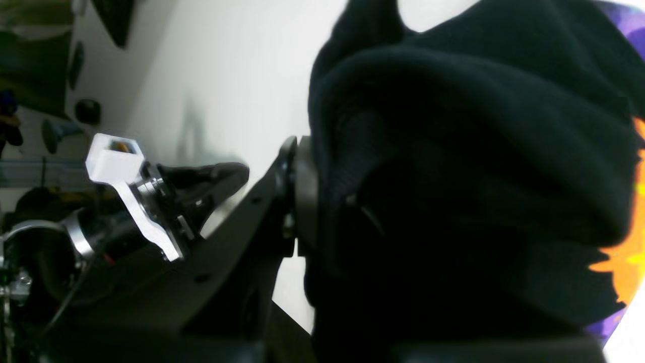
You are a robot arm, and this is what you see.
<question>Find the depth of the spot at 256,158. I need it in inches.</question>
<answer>13</answer>
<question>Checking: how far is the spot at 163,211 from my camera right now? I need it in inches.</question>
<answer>12</answer>
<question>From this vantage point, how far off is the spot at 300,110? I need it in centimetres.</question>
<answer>30</answer>
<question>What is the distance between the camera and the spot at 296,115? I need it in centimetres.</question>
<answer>30</answer>
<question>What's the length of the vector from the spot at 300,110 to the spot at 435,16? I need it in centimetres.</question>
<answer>15</answer>
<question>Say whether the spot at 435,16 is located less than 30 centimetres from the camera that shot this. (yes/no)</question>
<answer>yes</answer>
